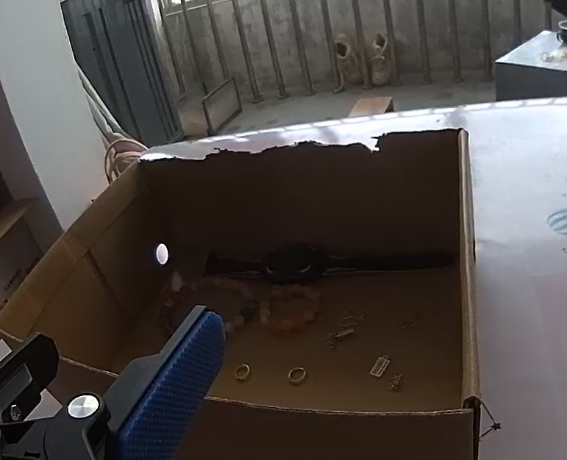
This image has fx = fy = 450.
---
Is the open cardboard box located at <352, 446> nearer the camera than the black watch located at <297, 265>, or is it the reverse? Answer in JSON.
{"result": "open cardboard box"}
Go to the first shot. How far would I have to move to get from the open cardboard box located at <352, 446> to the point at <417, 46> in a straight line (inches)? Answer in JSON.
{"result_in": 79.6}
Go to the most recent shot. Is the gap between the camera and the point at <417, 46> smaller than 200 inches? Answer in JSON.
{"result": true}
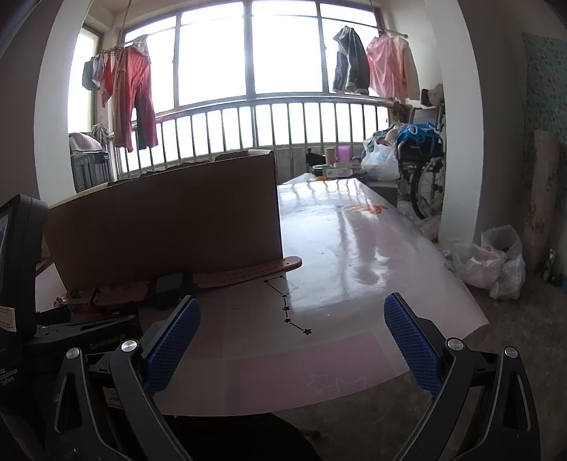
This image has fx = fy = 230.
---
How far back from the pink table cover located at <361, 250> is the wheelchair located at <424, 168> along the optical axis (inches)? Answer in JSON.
{"result_in": 42.9}
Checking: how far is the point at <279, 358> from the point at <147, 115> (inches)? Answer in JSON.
{"result_in": 79.9}
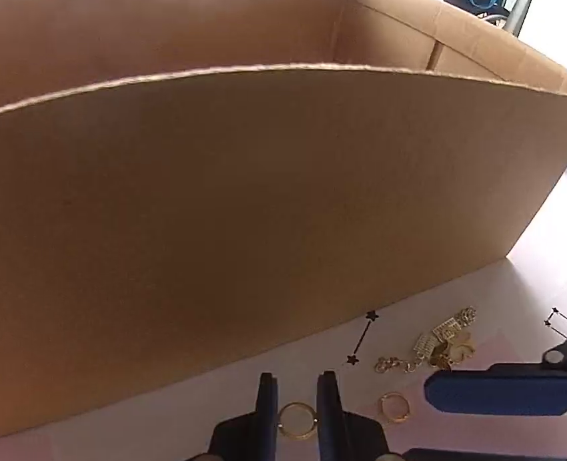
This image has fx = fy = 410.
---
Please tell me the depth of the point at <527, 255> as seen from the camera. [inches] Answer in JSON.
{"result_in": 9.2}
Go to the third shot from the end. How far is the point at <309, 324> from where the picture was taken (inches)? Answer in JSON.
{"result_in": 13.8}
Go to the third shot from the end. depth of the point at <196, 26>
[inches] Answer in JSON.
{"result_in": 85.2}
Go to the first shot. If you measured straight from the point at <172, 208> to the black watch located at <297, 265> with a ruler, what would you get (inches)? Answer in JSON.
{"result_in": 5.5}
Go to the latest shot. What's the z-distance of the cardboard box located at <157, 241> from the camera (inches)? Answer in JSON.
{"result_in": 3.5}
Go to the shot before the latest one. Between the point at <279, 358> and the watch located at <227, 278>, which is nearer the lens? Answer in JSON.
{"result": "point at <279, 358>"}
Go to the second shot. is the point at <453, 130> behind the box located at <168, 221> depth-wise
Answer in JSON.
{"result": true}
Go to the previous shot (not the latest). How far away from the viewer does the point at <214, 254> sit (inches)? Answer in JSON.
{"result_in": 8.6}
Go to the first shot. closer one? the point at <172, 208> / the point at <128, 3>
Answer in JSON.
{"result": "point at <172, 208>"}
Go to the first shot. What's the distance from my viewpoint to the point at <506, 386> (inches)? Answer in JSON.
{"result_in": 9.9}
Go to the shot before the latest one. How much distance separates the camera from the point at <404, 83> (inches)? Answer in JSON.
{"result_in": 56.9}
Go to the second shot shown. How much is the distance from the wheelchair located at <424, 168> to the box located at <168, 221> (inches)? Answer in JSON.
{"result_in": 64.2}
